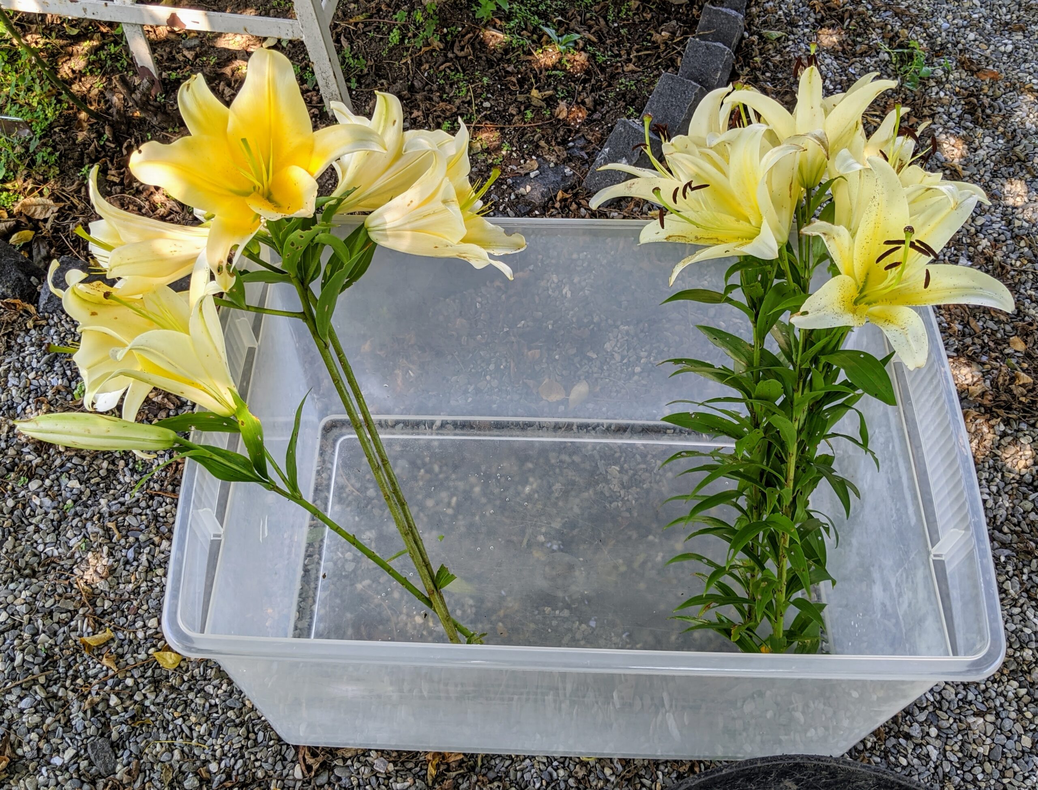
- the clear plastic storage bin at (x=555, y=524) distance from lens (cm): 144.5
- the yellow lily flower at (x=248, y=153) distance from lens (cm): 92.5
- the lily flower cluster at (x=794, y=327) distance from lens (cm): 108.7
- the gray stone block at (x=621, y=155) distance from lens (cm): 174.1
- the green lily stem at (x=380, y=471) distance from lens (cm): 114.5
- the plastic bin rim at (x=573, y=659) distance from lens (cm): 107.1
